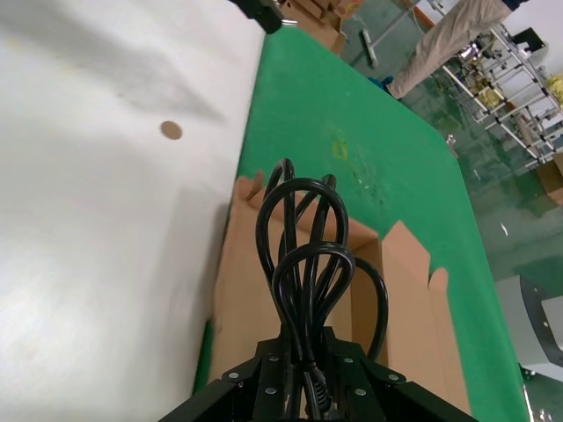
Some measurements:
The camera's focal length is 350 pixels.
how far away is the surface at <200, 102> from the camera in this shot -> 45.6 centimeters
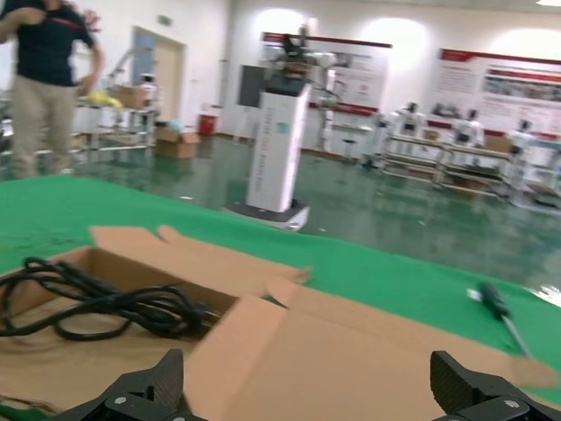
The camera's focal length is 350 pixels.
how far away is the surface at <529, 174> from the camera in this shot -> 570.4 centimeters
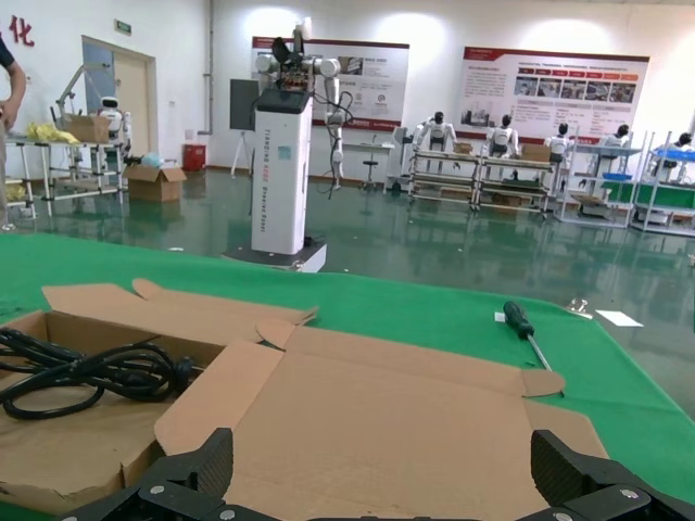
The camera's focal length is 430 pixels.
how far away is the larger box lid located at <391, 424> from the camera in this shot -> 34.0 centimeters
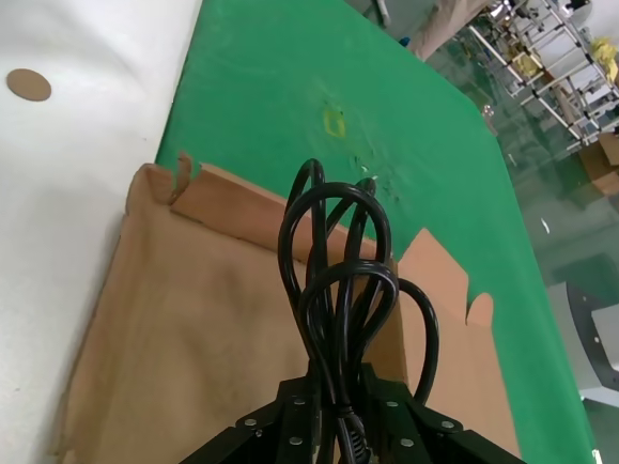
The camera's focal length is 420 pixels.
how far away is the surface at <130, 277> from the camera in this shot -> 24.0 centimeters
